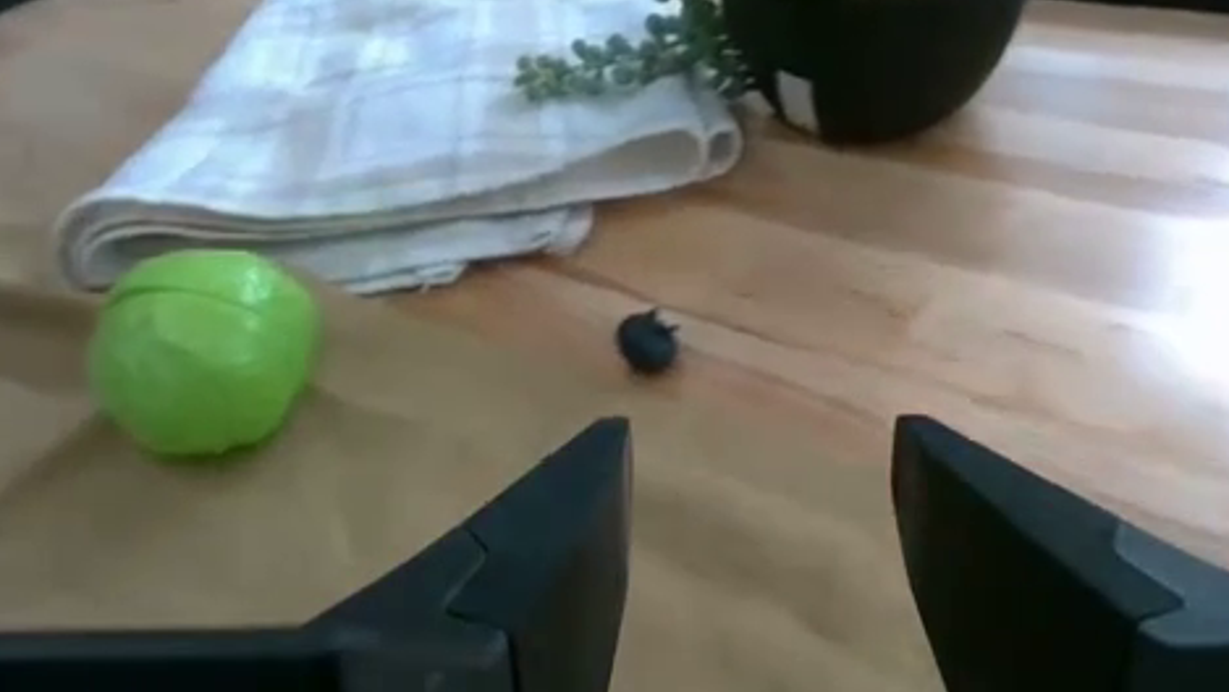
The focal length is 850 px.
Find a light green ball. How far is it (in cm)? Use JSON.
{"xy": [208, 334], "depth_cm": 19.0}
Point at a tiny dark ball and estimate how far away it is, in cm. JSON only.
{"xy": [651, 344], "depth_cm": 20.9}
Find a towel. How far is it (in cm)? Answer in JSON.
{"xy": [357, 158], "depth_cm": 27.2}
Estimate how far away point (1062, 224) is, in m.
0.240
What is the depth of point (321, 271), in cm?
25.3
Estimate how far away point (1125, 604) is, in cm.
6.0
